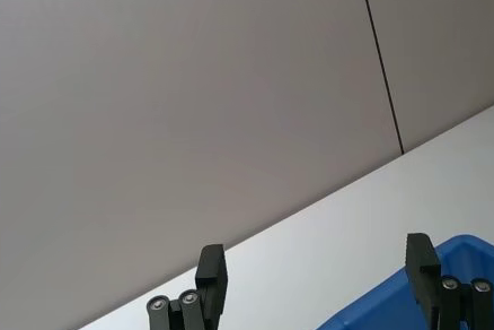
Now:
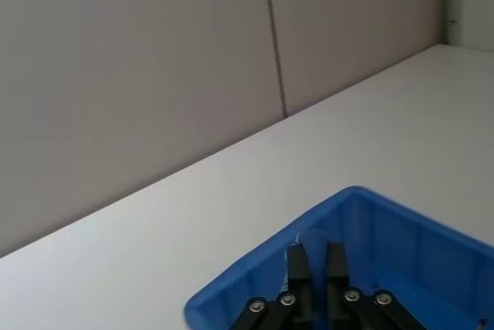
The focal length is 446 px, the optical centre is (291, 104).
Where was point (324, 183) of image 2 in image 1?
[441, 225]
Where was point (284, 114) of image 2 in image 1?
[401, 150]
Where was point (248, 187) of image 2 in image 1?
[362, 228]
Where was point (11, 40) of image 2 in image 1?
[143, 103]
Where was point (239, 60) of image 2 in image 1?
[349, 99]
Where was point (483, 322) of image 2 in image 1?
out of view
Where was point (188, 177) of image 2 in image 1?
[305, 219]
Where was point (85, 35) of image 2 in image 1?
[202, 92]
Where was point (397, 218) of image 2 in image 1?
out of view
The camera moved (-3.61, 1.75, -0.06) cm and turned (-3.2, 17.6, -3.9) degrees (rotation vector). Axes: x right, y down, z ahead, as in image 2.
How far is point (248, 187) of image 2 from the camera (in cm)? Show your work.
In image 1: (362, 228)
Lens distortion: small
With the camera's turn undone = (362, 228) rotated by (3.2, -17.6, 3.9) degrees = (216, 201)
Shift in x = 216 - 248 = -32 px
Pixels from centre = 216 - 291 = -75 px
Depth = (focal length * move right - pixels from centre * move ahead) / shift = (446 * (-3.61) - (-75) * (-0.06)) / (-32) = (-1610.06 - 4.5) / (-32) = -1614.56 / (-32) = 50.5 cm
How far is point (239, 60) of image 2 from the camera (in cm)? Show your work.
In image 1: (349, 99)
Lens distortion: small
With the camera's turn undone = (349, 99) rotated by (3.2, -17.6, 3.9) degrees = (212, 73)
Shift in x = 212 - 239 = -27 px
Pixels from centre = 212 - 291 = -79 px
Depth = (focal length * move right - pixels from centre * move ahead) / shift = (446 * (-3.61) - (-79) * (-0.06)) / (-27) = (-1610.06 - 4.74) / (-27) = -1614.8 / (-27) = 59.8 cm
